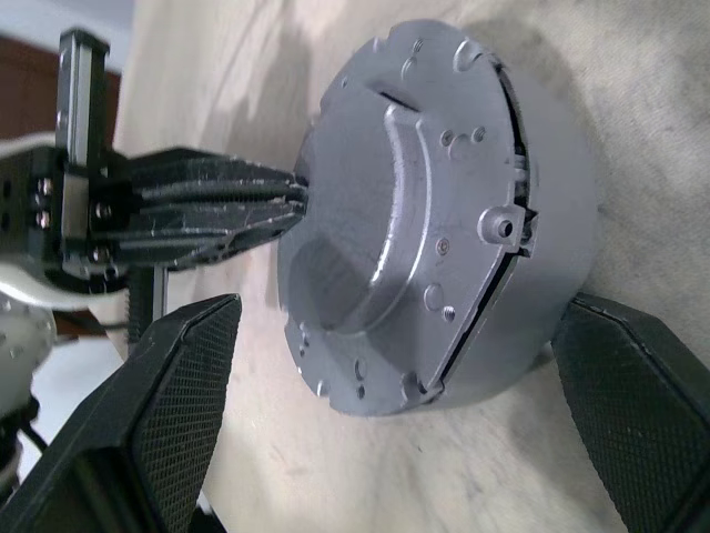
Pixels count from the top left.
**Point 22,220 vs point 414,314: how much deeper into the scene is the first?
Options: 4.0 centimeters | 7.7 centimeters**
4.0 centimeters

**Point 260,512 vs point 670,257: how much deeper into the scene is the first?
Options: 5.6 centimeters | 10.6 centimeters | 2.9 centimeters**
10.6 centimeters

**Point 314,29 vs the housing at 523,279: how much deeper into the scene is the first?
Options: 11.2 centimeters | 18.2 centimeters**
11.2 centimeters

**Tell me the distance between the camera and point 186,505.
Options: 3.4 centimeters | 1.7 centimeters | 6.9 centimeters | 14.1 centimeters**
6.9 centimeters

**Estimate depth: point 534,167.
Options: 7.5 centimeters | 3.4 centimeters | 1.6 centimeters**
7.5 centimeters

